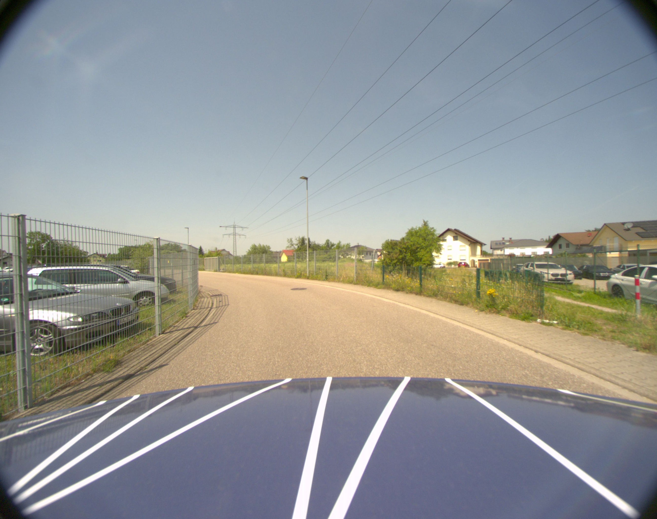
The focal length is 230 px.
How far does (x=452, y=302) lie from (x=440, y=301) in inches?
29.3

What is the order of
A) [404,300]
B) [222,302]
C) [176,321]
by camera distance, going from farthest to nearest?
[222,302]
[404,300]
[176,321]

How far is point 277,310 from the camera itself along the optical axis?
25.4 feet

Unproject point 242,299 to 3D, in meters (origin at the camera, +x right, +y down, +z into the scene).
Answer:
(-3.84, 1.64, 10.18)

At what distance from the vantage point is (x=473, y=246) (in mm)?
64185

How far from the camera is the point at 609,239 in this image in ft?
114

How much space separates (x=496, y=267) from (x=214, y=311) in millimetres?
36895

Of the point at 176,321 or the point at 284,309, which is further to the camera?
the point at 284,309

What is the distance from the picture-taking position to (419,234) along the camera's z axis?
120 feet

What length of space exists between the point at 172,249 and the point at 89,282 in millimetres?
2705

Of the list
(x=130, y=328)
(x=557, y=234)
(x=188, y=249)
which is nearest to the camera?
(x=130, y=328)

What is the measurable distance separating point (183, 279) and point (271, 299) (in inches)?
152

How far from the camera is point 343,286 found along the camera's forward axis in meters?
13.3

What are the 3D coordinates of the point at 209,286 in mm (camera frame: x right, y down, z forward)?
(-7853, 1622, 15019)

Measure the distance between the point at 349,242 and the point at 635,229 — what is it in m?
51.1

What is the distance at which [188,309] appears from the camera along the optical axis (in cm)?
714

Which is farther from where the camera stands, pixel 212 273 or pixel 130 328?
pixel 212 273

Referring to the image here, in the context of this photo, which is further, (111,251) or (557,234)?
(557,234)

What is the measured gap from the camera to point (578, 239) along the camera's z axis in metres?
52.4

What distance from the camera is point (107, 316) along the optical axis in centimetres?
363

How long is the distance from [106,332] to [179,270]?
9.88 ft

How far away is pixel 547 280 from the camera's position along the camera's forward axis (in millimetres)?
16447

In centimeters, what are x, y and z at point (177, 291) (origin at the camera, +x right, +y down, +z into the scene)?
(-410, 78, 619)
